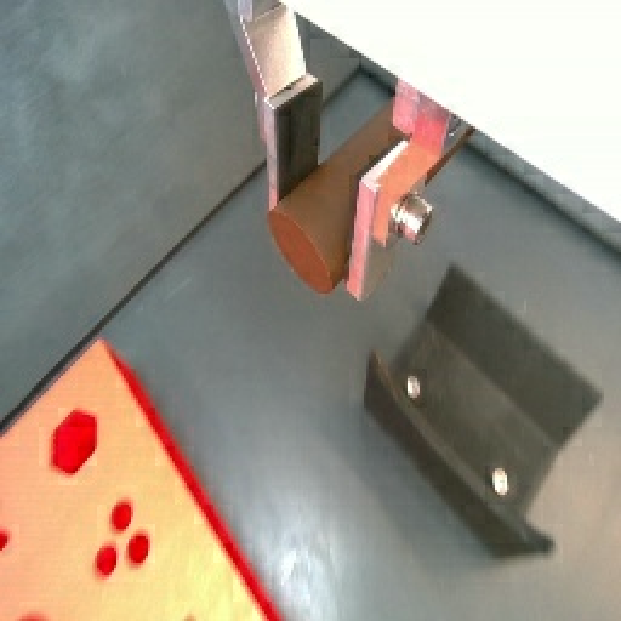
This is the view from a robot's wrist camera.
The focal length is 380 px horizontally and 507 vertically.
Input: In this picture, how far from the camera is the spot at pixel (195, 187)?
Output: 0.369m
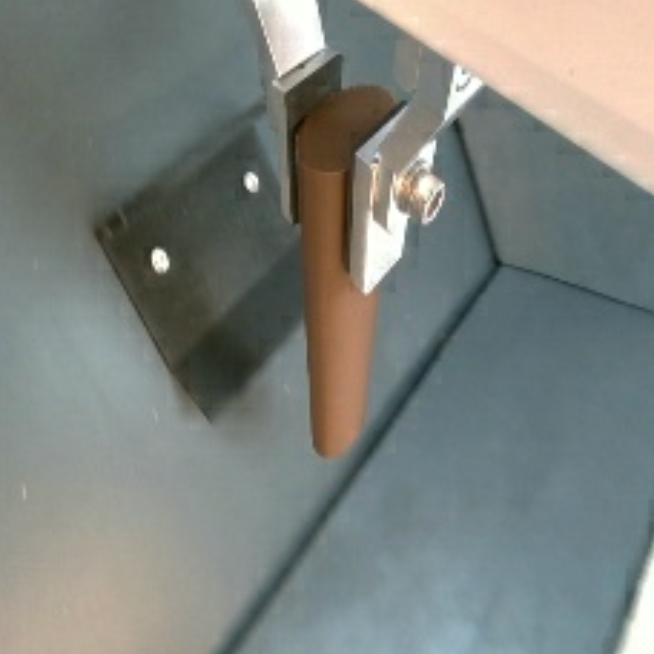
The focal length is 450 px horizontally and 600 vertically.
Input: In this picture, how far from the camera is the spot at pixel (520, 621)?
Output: 0.337m
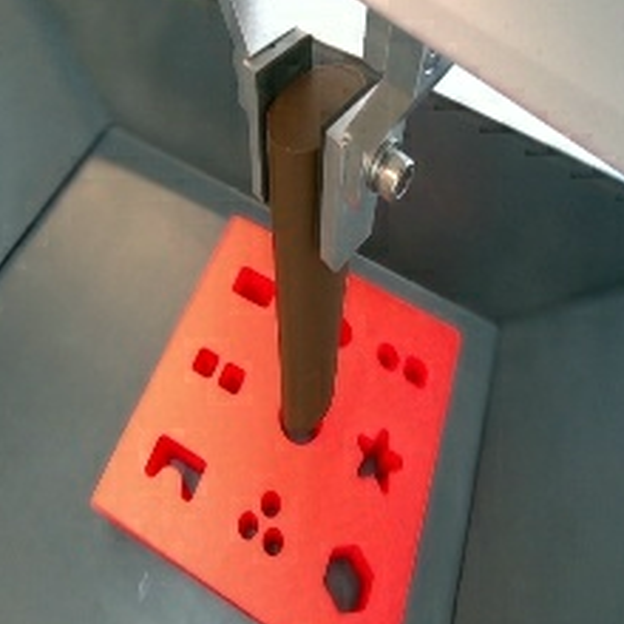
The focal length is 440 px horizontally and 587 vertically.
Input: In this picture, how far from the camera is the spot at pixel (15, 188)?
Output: 0.449m
